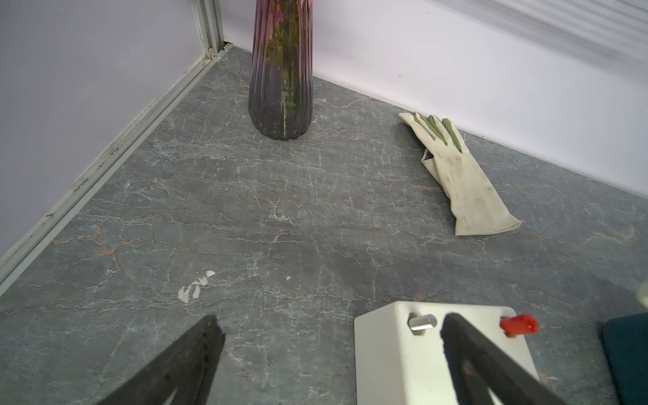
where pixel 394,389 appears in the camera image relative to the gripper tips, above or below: below
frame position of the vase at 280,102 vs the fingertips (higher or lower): higher
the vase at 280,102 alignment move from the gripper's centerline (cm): 6.8 left, then 5.7 up
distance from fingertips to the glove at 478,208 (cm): 38.6
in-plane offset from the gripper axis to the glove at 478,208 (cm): 25.5 right, then 9.8 down
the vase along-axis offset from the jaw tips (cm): 29.4
